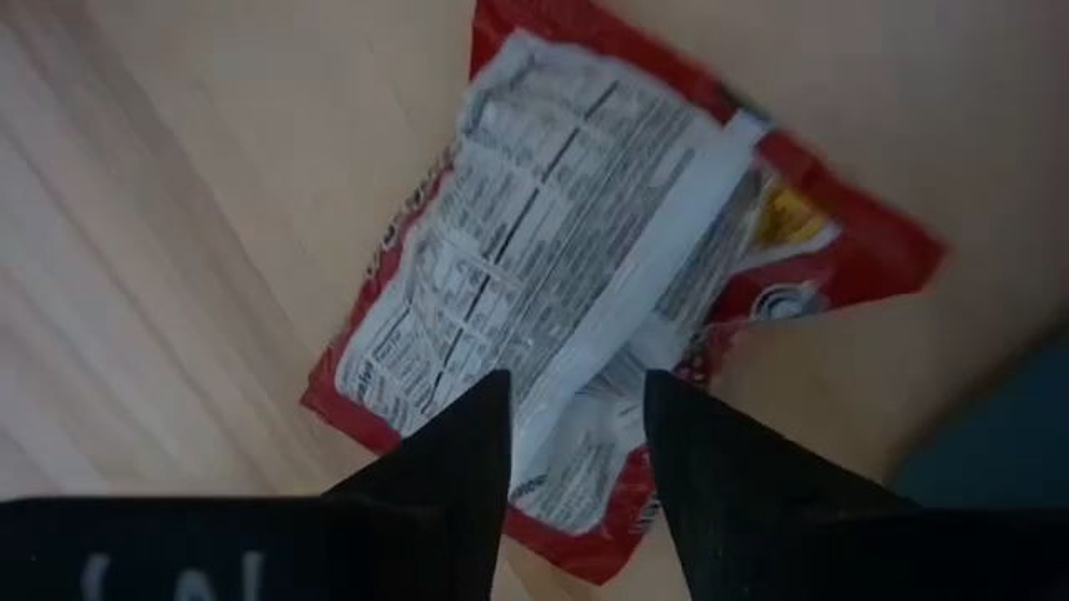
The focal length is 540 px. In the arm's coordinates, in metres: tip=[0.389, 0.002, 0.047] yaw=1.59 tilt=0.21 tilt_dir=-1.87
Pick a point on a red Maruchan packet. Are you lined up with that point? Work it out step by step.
Red Maruchan packet: pixel (568, 251)
Where the gripper would land: (598, 361)
Error right in the picture ≈ -0.006 m
Error up in the picture ≈ 0.027 m
Picture right, in the arm's axes = (cos(yaw), sin(yaw)) = (cos(1.59), sin(1.59)) = (-0.019, 1.000)
Picture up, in the arm's axes = (-sin(yaw), cos(yaw)) = (-1.000, -0.019)
Move = error right · picture right + error up · picture up = -0.006 · (-0.019, 1.000) + 0.027 · (-1.000, -0.019) = (-0.027, -0.007) m
New position = tip + move = (0.389, 0.002) + (-0.027, -0.007) = (0.362, -0.005) m
Distance to move = √((-0.027)² + (-0.007)²) = 0.028 m
Lined up (within 0.02 m)? 0.028 ≥ 0.02, so no
